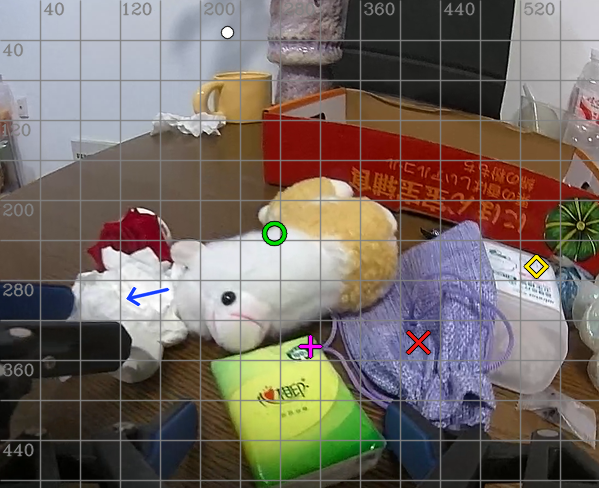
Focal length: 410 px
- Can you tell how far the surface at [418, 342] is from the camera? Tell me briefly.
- It's 165mm away.
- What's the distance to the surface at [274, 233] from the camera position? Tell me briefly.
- That's 201mm.
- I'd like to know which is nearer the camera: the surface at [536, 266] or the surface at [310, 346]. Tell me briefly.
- The surface at [310, 346] is closer.
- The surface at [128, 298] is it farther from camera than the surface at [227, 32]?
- no
